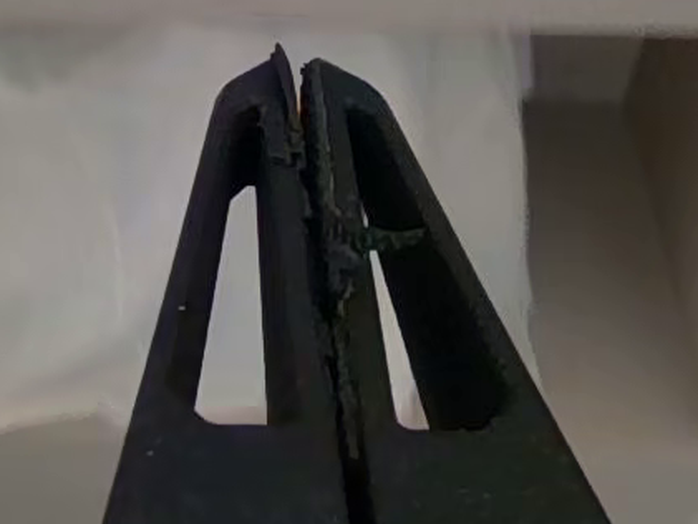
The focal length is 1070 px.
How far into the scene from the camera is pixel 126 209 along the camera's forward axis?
66.4cm

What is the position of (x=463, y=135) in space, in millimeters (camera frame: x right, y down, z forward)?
(67, -78, 664)

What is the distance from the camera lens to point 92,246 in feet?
2.244

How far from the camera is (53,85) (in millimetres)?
604

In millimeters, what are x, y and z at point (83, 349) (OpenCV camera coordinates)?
(-181, 58, 728)

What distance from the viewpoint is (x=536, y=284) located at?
0.853m

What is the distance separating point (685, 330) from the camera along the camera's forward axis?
839 mm

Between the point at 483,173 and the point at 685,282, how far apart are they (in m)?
0.228

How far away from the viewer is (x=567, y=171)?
0.916m

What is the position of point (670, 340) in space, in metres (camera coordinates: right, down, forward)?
(0.231, 0.054, 0.835)

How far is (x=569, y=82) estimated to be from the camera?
0.973 m

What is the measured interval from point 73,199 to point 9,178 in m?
0.042

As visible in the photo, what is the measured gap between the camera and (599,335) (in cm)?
83.3

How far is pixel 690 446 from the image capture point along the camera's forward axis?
0.790 m
